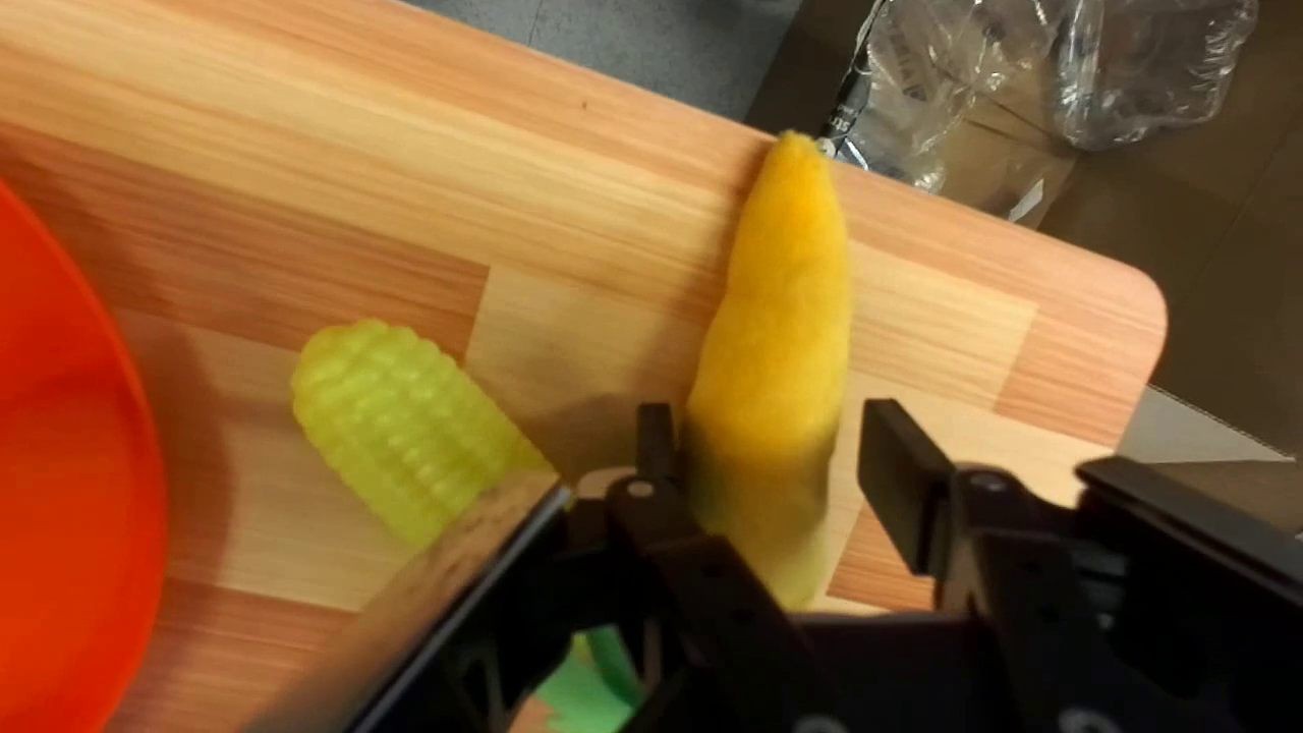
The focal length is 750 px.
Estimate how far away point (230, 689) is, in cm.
18.7
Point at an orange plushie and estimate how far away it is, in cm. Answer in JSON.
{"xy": [778, 315], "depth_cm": 15.7}
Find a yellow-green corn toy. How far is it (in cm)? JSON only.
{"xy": [406, 428], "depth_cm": 14.8}
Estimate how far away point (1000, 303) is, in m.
0.189
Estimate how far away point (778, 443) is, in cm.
15.4
